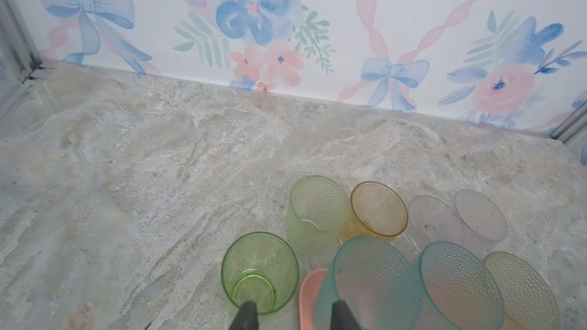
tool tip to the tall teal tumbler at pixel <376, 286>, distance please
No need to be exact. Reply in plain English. The gap between the jaw tips and the tall teal tumbler at pixel <376, 286> is about 17 cm.
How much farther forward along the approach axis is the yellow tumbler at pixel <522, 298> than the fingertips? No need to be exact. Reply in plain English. The yellow tumbler at pixel <522, 298> lies ahead of the gripper tips, along the gripper axis, by 13 cm.
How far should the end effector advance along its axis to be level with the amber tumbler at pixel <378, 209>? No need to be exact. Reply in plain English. Looking down the gripper's axis, the fingertips are behind the amber tumbler at pixel <378, 209> by 24 cm.
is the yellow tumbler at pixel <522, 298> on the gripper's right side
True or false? true
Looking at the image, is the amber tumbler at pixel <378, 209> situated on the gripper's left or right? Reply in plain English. Relative to the gripper, the amber tumbler at pixel <378, 209> is on the right.
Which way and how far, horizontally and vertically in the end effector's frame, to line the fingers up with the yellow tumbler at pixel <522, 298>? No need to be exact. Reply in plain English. Aligning the claw with the yellow tumbler at pixel <522, 298> in gripper coordinates takes 23 cm right and 16 cm down.
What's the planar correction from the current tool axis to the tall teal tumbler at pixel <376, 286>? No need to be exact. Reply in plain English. In the gripper frame, pointing the fingers straight at the tall teal tumbler at pixel <376, 286> calls for a shift of 7 cm right and 11 cm down.
